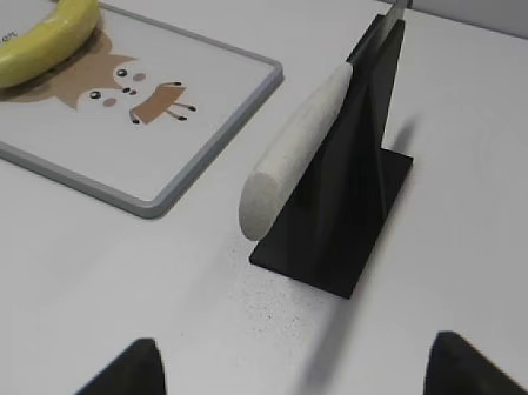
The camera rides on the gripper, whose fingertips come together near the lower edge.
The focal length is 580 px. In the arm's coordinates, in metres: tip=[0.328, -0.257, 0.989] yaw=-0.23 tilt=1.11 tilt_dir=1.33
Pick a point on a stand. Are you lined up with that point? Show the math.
Stand: at (343, 200)
Spot straight below the gripper: below the image
Error right in the image ≈ 0.039 m
Error up in the image ≈ 0.231 m
Image right, in the arm's axes = (cos(yaw), sin(yaw)) = (cos(-0.23), sin(-0.23)) = (0.974, -0.228)
Image up, in the arm's axes = (-sin(yaw), cos(yaw)) = (0.228, 0.974)
Move = error right · image right + error up · image up = 0.039 · (0.974, -0.228) + 0.231 · (0.228, 0.974) = (0.091, 0.216) m
New position = tip + move = (0.328, -0.257) + (0.091, 0.216) = (0.419, -0.041) m
Distance to move = √(0.091² + 0.216²) = 0.234 m
Lined up (within 0.02 m)? 0.234 ≥ 0.02, so no
